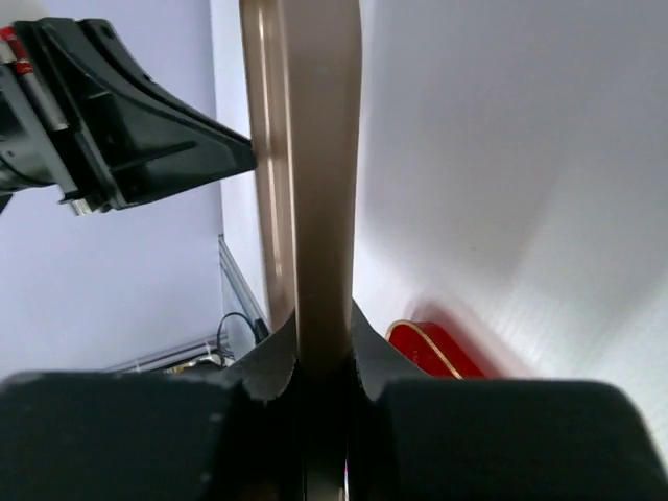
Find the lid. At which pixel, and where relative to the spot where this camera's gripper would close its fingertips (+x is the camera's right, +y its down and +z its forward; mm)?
(312, 156), offset (-1, -33, -84)

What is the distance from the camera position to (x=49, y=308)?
0.708 m

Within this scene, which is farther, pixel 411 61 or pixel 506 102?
pixel 411 61

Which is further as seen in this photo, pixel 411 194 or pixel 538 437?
pixel 411 194

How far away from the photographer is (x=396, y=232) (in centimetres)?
27.8

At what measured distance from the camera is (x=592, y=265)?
164 millimetres

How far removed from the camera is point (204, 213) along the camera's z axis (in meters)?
0.747

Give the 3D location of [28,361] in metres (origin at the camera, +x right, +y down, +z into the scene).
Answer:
(-0.573, 0.209, 0.755)

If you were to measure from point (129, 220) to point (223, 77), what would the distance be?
12.08 inches

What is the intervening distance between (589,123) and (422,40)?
0.103m

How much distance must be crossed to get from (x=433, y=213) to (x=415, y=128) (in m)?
0.050

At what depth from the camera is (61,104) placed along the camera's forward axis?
0.675ft

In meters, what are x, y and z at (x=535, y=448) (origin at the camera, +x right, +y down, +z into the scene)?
(0.015, 0.015, 0.031)

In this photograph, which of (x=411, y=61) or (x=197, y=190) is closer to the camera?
(x=411, y=61)

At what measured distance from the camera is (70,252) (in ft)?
2.180

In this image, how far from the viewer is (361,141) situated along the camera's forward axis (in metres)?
0.289

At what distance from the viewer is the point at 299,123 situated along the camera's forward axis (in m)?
0.063

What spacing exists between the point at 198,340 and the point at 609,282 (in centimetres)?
91.4
